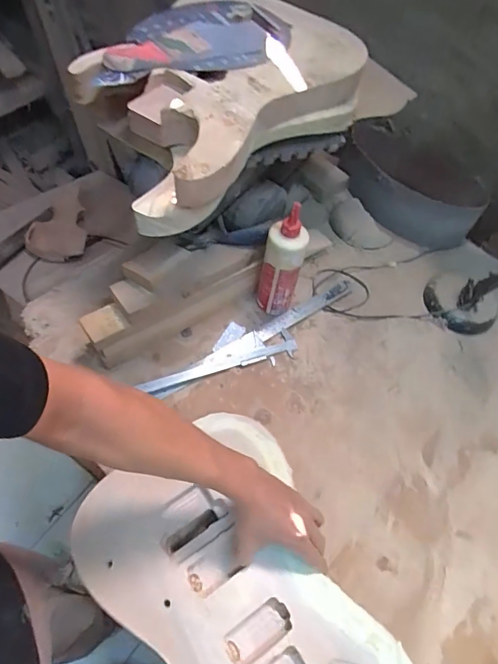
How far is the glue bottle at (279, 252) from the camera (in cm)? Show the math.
Edges: (297, 202), (268, 315)
Actual size ~ 20.3 cm
Apparent size = sqrt((297 - 268)**2 + (315 - 202)**2) = 117 px
Focal length ~ 420 px
Depth = focal length * actual size / apparent size = 420 * 20.3 / 117 = 72.9 cm
